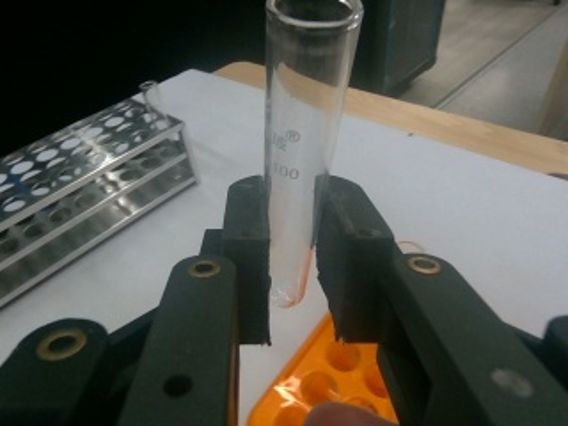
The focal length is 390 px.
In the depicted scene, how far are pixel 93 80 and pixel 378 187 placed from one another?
0.61 metres

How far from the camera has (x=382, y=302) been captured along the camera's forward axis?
0.269 ft

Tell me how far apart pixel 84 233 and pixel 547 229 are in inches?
15.44

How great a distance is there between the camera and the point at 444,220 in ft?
1.11

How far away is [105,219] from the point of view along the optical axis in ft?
1.13

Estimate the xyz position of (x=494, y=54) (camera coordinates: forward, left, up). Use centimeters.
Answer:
(227.1, -120.6, 91.4)

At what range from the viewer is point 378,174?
394 millimetres

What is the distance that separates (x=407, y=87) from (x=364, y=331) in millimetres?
2114

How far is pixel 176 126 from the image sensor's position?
357 millimetres

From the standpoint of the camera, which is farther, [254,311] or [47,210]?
[47,210]

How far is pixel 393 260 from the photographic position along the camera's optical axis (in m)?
0.08

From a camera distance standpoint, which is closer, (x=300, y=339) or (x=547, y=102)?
(x=300, y=339)

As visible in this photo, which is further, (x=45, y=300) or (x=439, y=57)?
(x=439, y=57)

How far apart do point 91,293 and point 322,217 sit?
27.9 cm

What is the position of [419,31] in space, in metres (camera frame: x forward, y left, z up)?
(1.774, -0.613, 0.825)

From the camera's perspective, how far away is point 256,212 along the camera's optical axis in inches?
3.41

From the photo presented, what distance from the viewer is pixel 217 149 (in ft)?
1.48
